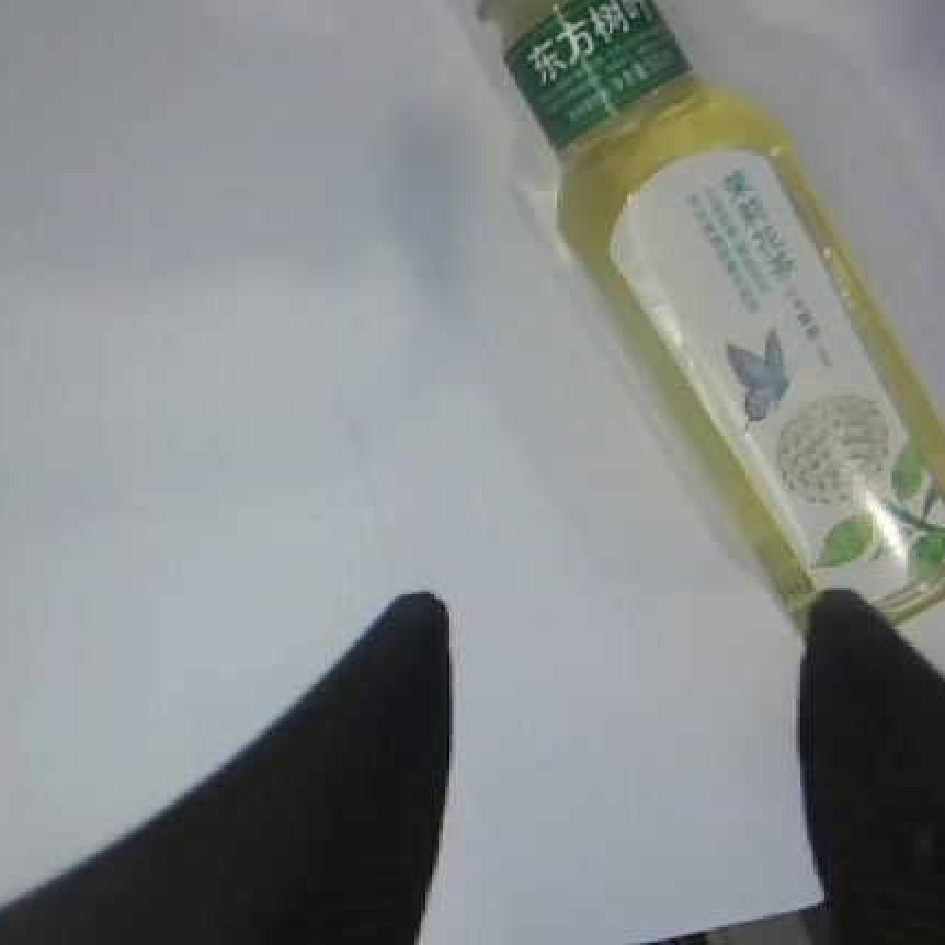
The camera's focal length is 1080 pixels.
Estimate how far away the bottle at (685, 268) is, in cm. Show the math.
Actual span: about 5.6 cm
Edges: (611, 311), (812, 195)
Span in the image = sqrt((812 - 611)^2 + (311 - 195)^2) = 232 px
Depth = focal length * actual span / span in the image = 1080 * 5.6 / 232 = 26.1 cm
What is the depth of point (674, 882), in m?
0.339
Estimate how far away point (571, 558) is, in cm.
32.5
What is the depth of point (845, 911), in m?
0.103
